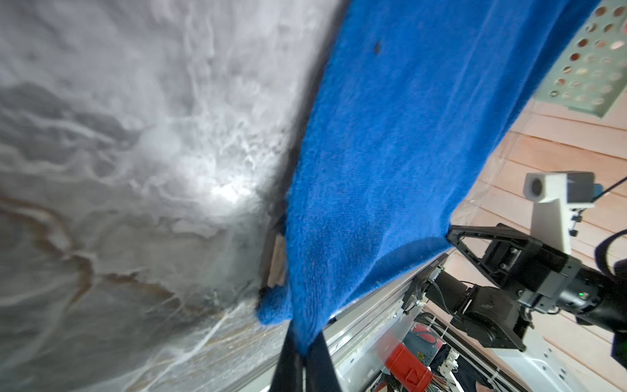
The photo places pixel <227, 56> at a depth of 2.0 inches.
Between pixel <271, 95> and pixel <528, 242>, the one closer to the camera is pixel <271, 95>.
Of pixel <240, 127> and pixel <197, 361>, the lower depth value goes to pixel <240, 127>.
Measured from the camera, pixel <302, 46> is 2.4 inches away.
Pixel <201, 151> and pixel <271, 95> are 0.9 inches apart.
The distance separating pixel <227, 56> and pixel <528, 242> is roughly 13.8 inches.
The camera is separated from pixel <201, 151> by 2.2 inches.
